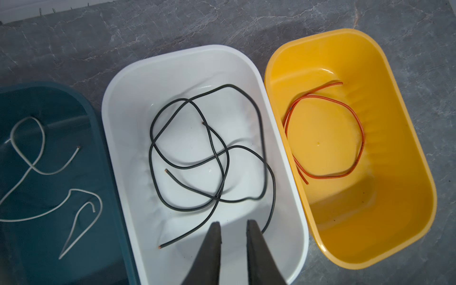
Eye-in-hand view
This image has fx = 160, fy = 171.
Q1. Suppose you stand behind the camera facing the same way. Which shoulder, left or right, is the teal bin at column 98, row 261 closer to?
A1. Left

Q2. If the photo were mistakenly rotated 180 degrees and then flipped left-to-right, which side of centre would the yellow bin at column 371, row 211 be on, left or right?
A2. Right

